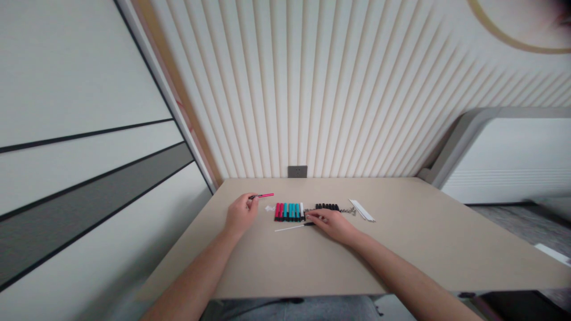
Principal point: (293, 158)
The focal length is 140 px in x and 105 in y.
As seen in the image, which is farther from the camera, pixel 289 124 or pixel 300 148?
pixel 300 148

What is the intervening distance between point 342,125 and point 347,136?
6.4 centimetres

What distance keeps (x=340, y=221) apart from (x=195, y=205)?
55.4cm

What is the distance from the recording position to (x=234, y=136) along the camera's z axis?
536mm

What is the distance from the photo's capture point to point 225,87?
1.410 ft

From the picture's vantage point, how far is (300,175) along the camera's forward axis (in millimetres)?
671

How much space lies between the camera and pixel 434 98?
486 mm

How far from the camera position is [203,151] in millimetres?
574

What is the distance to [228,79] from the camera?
1.371 feet

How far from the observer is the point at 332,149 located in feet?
1.947

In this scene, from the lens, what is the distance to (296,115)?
496 millimetres

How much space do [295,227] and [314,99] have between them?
0.532 metres

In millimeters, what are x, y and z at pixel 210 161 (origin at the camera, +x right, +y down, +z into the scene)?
(-360, 20, 615)

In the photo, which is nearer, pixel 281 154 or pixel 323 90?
pixel 323 90

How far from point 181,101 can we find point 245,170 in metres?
0.394

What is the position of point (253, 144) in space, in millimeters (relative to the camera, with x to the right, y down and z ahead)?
(-156, -70, 562)

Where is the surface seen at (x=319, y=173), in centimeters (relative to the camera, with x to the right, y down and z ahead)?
(12.9, 9.7, 67.1)

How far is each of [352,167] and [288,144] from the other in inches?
13.14

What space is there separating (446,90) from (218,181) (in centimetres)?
100.9

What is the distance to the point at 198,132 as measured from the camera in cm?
52.6

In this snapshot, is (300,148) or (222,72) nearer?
(222,72)
